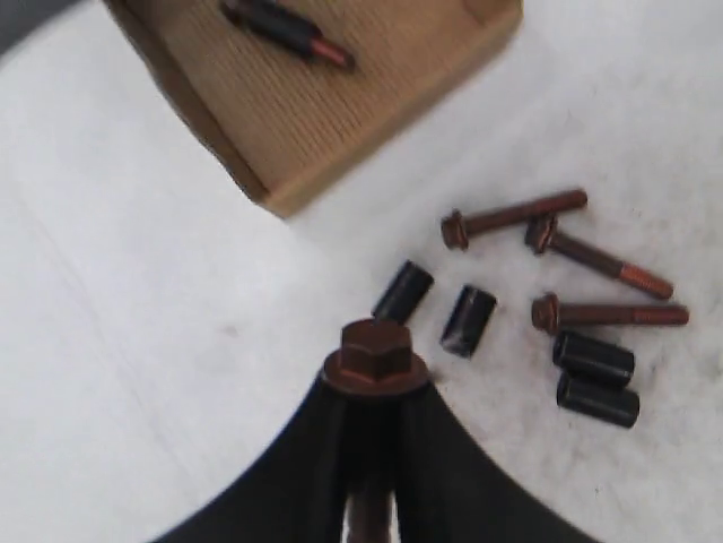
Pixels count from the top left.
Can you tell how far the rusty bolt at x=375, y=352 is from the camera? Approx. 10.1cm
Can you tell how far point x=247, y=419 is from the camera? Approx. 30.0cm
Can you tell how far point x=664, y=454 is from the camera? Approx. 28.0cm
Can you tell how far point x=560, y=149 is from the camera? Approx. 30.3cm
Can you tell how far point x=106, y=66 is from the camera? Approx. 32.9cm
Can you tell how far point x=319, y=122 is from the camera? Approx. 31.3cm
